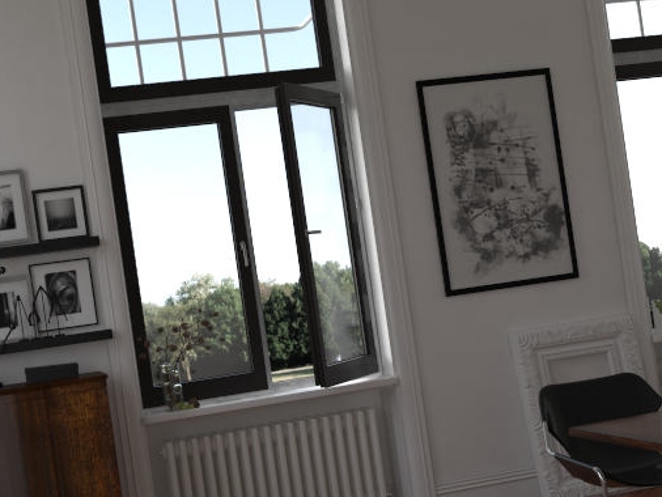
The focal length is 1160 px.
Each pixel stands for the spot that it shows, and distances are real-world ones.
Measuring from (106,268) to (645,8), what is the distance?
13.2 feet

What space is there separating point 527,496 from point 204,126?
301 cm

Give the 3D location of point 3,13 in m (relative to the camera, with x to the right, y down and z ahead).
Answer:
(-1.85, -1.32, 6.50)

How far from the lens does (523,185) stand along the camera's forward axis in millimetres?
7272

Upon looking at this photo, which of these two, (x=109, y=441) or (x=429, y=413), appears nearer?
(x=109, y=441)

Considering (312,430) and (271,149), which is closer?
(312,430)

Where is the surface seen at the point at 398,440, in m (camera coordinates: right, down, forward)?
(0.41, 1.17, 7.04)

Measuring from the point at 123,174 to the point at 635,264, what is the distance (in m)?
3.24

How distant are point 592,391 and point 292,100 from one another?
2.36m

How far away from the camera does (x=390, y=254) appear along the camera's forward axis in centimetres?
699

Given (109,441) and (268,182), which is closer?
(109,441)

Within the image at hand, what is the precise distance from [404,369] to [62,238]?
2164mm

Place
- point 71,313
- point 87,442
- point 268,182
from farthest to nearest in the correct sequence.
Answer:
point 268,182
point 71,313
point 87,442

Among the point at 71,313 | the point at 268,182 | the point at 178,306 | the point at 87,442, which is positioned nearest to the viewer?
the point at 87,442

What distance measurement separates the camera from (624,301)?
742 centimetres

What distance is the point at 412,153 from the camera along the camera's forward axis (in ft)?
23.3

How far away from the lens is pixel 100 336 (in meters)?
6.35

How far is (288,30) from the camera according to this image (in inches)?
285

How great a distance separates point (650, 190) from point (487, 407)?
1927 mm

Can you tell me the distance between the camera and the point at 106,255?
6.53 meters

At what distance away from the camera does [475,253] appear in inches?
282

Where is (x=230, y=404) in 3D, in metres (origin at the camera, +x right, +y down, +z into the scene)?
(-0.58, 0.90, 6.66)

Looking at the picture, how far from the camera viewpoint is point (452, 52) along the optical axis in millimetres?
7220
